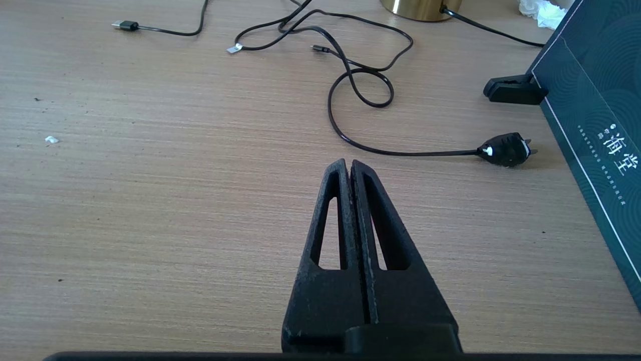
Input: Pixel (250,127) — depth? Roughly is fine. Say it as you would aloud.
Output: Thirty-two centimetres.
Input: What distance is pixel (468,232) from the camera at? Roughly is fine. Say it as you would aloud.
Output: Twenty-six centimetres.
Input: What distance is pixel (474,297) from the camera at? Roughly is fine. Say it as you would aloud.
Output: Twenty-three centimetres.
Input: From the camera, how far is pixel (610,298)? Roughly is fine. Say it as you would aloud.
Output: Twenty-four centimetres.
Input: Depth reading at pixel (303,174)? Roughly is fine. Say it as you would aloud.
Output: Twenty-nine centimetres.
